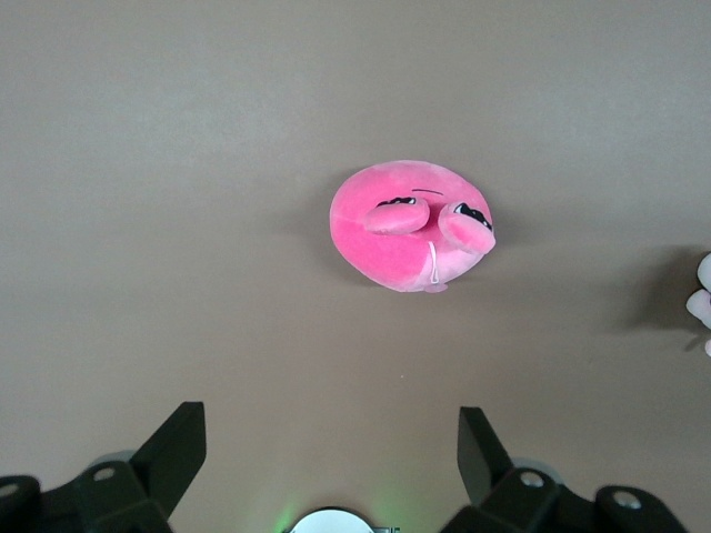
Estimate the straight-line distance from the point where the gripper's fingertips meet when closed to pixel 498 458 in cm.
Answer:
6.9

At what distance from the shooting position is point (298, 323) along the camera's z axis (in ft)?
1.98

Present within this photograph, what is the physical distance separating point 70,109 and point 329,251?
14.78 inches

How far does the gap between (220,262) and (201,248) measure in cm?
3.2

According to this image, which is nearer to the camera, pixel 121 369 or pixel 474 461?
pixel 474 461

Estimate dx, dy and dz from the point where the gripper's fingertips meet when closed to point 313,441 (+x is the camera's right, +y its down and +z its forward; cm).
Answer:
(-5.8, 19.5, 48.5)

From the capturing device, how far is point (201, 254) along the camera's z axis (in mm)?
584

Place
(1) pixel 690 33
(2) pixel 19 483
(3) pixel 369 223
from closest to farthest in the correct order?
(2) pixel 19 483
(3) pixel 369 223
(1) pixel 690 33

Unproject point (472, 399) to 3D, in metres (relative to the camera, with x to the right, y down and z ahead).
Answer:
(0.165, 0.186, 0.624)

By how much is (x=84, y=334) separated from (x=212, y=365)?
0.622ft

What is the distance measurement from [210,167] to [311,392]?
1.127 feet

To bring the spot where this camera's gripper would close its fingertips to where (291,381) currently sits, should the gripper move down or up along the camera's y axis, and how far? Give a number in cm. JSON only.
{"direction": "down", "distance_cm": 9.8}

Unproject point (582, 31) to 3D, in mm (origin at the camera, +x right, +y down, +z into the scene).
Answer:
(267, -286, 509)

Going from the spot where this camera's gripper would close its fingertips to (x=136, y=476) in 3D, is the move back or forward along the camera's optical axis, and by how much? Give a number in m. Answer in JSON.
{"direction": "back", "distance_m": 0.053}

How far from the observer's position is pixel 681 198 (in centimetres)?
55.1

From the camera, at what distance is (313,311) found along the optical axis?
1.966 feet

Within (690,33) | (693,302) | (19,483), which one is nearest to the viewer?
(19,483)

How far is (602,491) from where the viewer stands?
10.1 cm

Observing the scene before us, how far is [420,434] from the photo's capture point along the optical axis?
640mm

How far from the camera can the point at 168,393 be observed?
2.090ft

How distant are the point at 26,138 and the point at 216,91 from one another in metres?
0.26

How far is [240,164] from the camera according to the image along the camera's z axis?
55.3 centimetres

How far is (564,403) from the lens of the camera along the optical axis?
0.62 meters

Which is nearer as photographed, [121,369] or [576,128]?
[576,128]

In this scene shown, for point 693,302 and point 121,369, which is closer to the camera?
point 693,302

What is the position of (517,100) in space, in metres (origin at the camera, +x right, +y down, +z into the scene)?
(0.195, -0.211, 0.528)

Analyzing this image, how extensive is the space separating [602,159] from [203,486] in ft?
2.46
